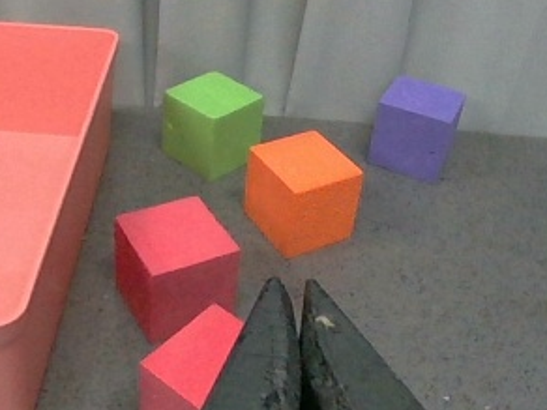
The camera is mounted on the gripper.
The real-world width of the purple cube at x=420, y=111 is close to 64 mm.
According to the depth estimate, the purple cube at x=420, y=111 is 611 mm from the camera.
